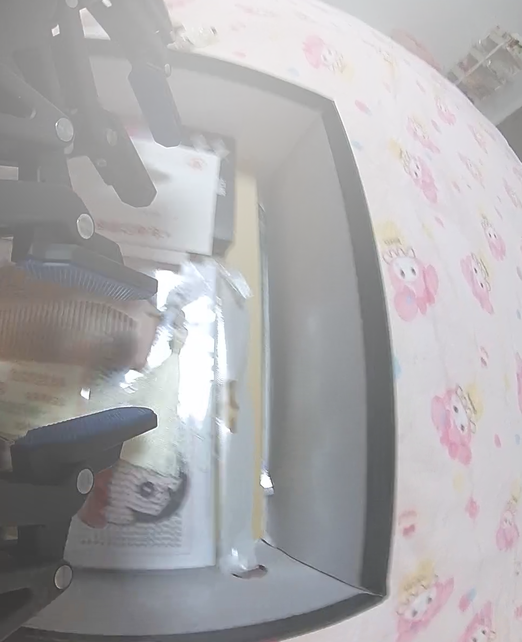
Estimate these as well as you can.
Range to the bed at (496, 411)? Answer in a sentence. From where the picture was taken, the bed at (496, 411) is about 12.6 inches away.
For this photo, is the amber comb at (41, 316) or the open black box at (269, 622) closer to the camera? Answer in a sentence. Between the amber comb at (41, 316) and the open black box at (269, 622), the lens is nearest to the open black box.
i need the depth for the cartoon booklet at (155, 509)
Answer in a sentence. The scene depth at the cartoon booklet at (155, 509) is 5.0 inches.
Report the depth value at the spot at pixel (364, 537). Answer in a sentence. The picture puts the spot at pixel (364, 537) at a depth of 4.7 inches.
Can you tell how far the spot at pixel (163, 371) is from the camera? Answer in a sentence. From where the picture was taken, the spot at pixel (163, 371) is about 6.0 inches away.
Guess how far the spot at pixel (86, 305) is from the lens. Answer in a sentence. The camera's distance to the spot at pixel (86, 305) comes out to 5.8 inches.
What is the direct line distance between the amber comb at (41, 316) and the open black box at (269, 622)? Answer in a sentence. The estimated distance from the open black box at (269, 622) to the amber comb at (41, 316) is 6.6 inches.
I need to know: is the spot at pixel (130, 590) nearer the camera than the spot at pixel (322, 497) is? Yes
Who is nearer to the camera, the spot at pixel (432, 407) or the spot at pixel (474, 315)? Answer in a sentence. The spot at pixel (432, 407) and the spot at pixel (474, 315) differ in depth, and the closer of them is the spot at pixel (432, 407).
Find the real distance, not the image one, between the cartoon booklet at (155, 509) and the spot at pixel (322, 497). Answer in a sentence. distance from the cartoon booklet at (155, 509) to the spot at pixel (322, 497) is roughly 3.2 inches
